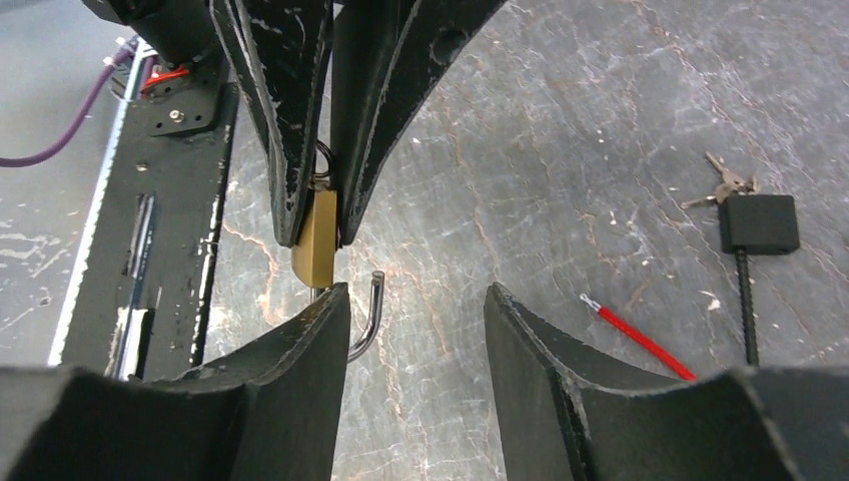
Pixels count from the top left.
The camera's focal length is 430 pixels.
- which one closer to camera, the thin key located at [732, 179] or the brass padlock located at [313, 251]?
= brass padlock
